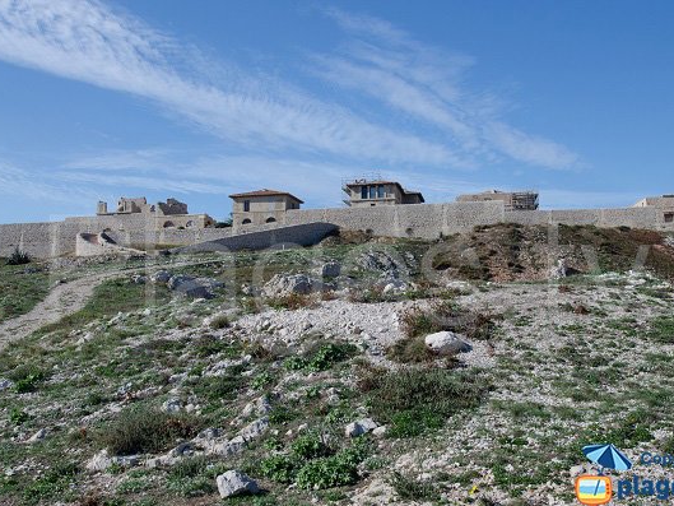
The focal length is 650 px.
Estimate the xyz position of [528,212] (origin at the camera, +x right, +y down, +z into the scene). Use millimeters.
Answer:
(17983, -3835, 61151)

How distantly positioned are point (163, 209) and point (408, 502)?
74.2 meters

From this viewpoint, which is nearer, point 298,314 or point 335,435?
point 335,435

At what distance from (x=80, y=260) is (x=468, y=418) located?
171 feet

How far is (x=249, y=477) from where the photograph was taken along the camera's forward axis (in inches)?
447

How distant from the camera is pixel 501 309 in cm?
2123

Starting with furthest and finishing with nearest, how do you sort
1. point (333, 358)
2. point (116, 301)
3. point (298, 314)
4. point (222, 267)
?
point (222, 267) > point (116, 301) > point (298, 314) > point (333, 358)

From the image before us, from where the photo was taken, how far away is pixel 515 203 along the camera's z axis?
75679mm

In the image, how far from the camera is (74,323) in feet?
87.3

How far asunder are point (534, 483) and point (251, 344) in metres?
10.4

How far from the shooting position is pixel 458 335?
17974mm

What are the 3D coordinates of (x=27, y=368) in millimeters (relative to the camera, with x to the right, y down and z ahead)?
(-9067, 3397, 19227)

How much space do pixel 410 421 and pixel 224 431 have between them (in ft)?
12.9

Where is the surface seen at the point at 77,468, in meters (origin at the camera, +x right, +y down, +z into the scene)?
(-5.04, 4.18, 12.72)

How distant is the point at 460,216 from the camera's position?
62946 mm

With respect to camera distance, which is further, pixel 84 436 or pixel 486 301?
pixel 486 301

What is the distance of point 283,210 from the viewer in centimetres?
7283

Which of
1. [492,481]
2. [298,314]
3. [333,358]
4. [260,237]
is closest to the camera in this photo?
[492,481]

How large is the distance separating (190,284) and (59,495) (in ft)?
66.4

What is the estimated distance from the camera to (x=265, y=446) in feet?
41.6

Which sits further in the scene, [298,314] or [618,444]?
[298,314]

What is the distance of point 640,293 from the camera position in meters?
24.0

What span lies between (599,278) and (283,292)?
14673 mm
